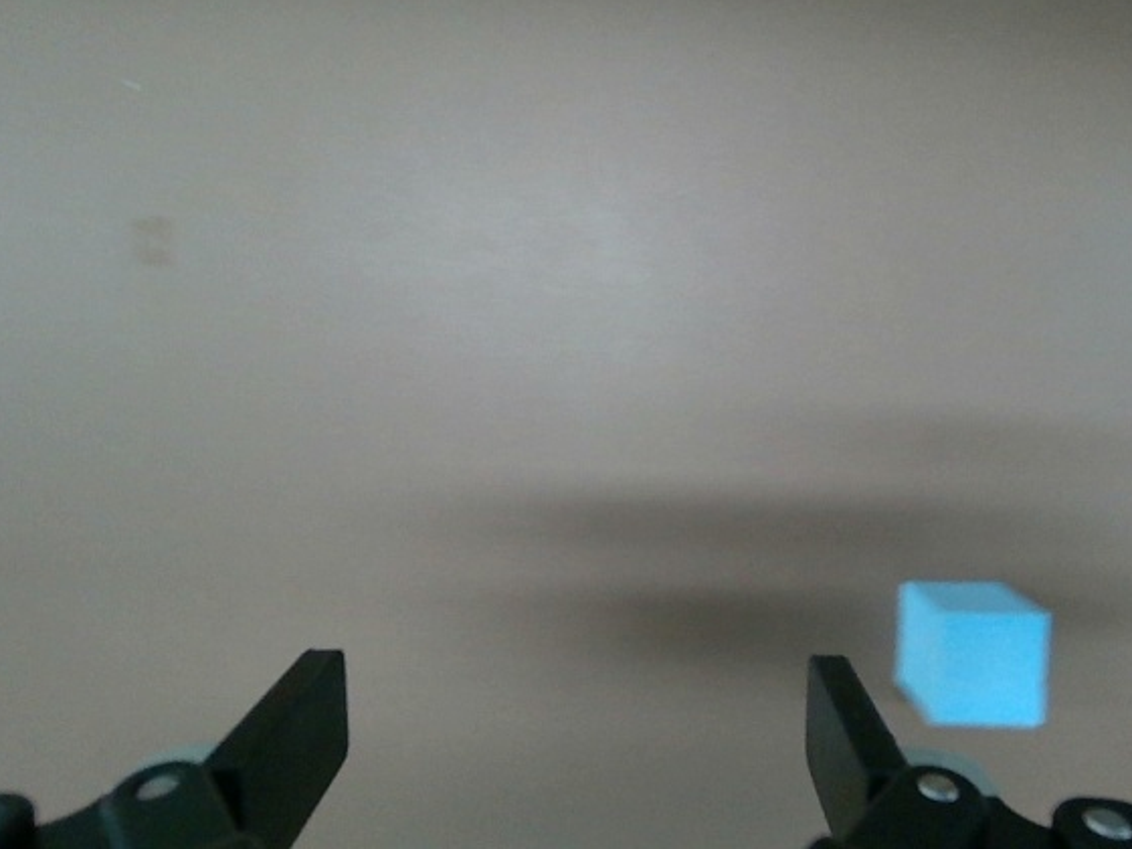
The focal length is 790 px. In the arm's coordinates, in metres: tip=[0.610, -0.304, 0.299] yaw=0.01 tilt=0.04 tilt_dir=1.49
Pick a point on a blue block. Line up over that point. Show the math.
Blue block: pixel (971, 637)
Where the gripper would land: (611, 451)
Gap right in the picture: about 0.187 m
Gap up in the picture: about -0.092 m
Picture right, in the arm's axes = (cos(yaw), sin(yaw)) = (cos(0.01), sin(0.01)) = (1.000, 0.010)
Picture up, in the arm's axes = (-sin(yaw), cos(yaw)) = (-0.010, 1.000)
Move = gap right * picture right + gap up * picture up = 0.187 * (1.000, 0.010) + (-0.092) * (-0.010, 1.000) = (0.188, -0.090) m
New position = tip + move = (0.610, -0.304) + (0.188, -0.090) = (0.798, -0.394) m
Length of the move = sqrt(0.188^2 + (-0.090)^2) = 0.208 m
Already lined up (within 0.02 m)? 0.208 >= 0.02, so no
